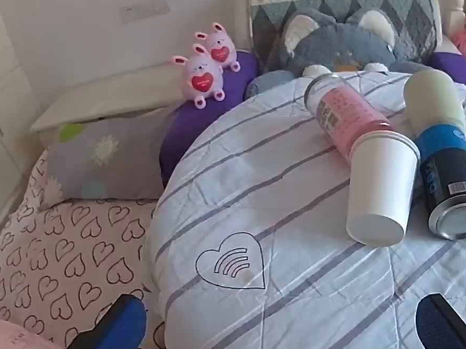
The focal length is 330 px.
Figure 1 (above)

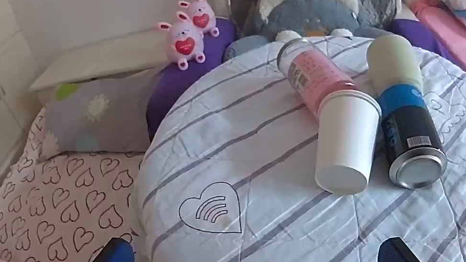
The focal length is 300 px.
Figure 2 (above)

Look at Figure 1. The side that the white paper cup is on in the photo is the right.
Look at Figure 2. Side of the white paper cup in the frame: right.
